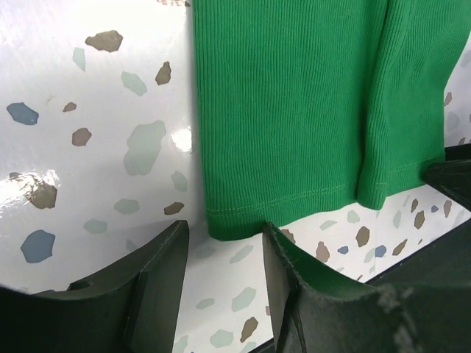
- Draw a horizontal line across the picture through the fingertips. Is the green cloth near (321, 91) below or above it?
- above
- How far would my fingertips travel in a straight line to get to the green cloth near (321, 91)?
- about 89 mm
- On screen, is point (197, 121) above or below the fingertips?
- above
